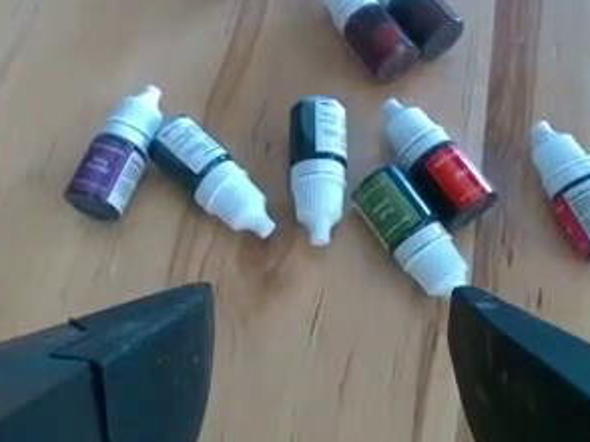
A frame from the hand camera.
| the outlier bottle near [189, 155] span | 5 centimeters |
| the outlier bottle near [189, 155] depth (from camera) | 20 centimeters |
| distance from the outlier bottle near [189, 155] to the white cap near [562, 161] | 12 centimeters |
